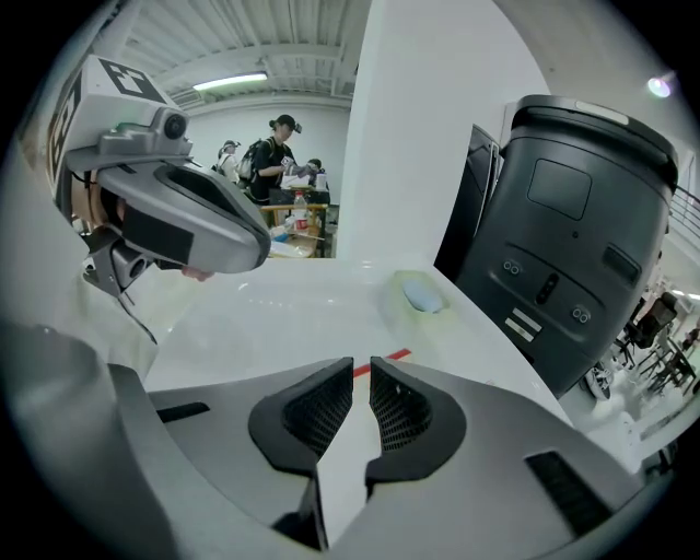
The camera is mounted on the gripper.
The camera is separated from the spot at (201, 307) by 0.218 meters.
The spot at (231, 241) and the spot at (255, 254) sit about 0.015 meters from each other.
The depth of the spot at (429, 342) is 0.221 meters.
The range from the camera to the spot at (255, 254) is 0.080 meters.
